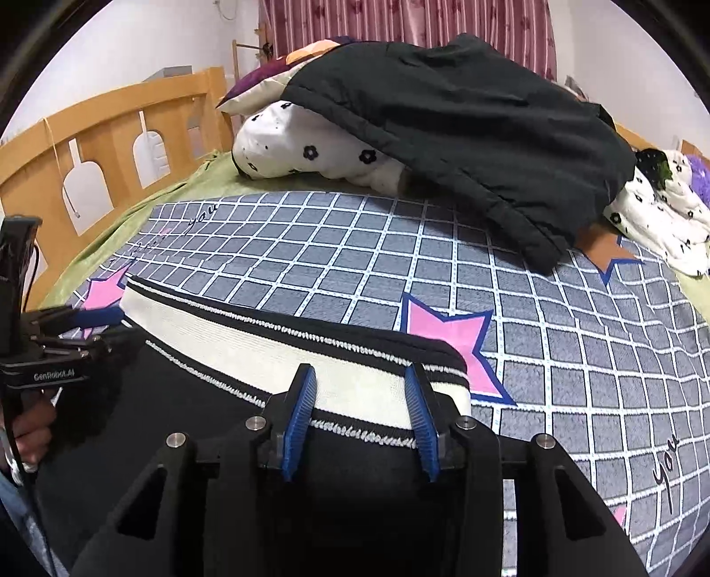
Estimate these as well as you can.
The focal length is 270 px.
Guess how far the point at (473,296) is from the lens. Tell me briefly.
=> Roughly 23.7 centimeters from the viewpoint.
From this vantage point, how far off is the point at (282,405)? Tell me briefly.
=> About 8.8 centimeters from the camera.
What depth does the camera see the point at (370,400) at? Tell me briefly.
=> About 11.5 centimeters from the camera.
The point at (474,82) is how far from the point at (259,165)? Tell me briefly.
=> 40.5 centimeters or so.
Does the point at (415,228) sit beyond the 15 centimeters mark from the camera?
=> yes
